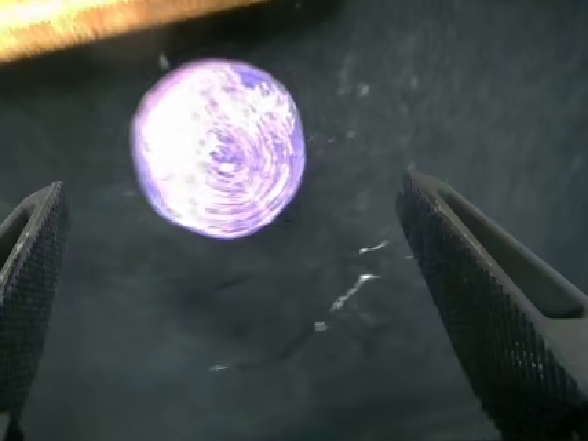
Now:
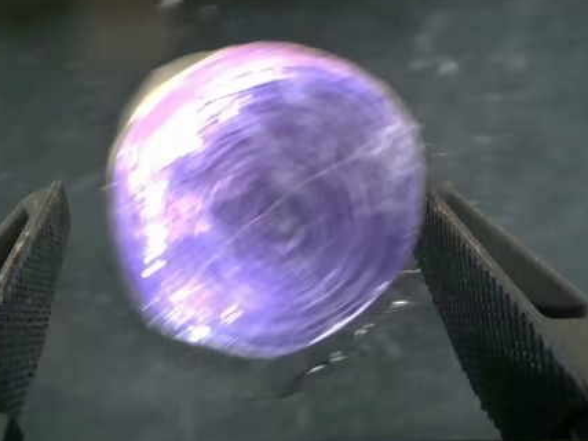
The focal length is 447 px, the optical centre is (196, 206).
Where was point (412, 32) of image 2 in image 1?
[334, 69]
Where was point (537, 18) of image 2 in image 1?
[423, 52]
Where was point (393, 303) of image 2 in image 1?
[361, 277]
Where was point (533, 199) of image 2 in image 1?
[456, 184]
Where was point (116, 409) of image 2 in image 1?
[143, 381]
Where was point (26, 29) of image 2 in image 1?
[69, 88]
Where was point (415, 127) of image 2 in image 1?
[348, 134]
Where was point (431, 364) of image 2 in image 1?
[404, 332]
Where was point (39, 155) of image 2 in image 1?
[79, 173]
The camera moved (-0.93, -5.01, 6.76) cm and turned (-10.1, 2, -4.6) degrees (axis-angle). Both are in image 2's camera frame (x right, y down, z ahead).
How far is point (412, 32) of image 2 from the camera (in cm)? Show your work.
Match in image 1: (334, 69)
Lens distortion: small
Without the rotation = (334, 69) rotated by (10.1, -2, 4.6) degrees = (341, -9)
Parallax in x = 341 - 412 = -71 px
Pixels from centre = 341 - 196 = 145 px
Depth = (focal length * move right - pixels from centre * move ahead) / parallax = (447 * (-0.93) - 145 * 6.76) / (-71) = (-415.71 - 980.2) / (-71) = -1395.91 / (-71) = 19.7 cm
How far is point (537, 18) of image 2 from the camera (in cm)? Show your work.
Match in image 1: (423, 52)
Lens distortion: small
Without the rotation = (423, 52) rotated by (10.1, -2, 4.6) degrees = (436, -19)
Parallax in x = 436 - 537 = -101 px
Pixels from centre = 436 - 196 = 240 px
Depth = (focal length * move right - pixels from centre * move ahead) / parallax = (447 * (-0.93) - 240 * 6.76) / (-101) = (-415.71 - 1622.4) / (-101) = -2038.11 / (-101) = 20.2 cm
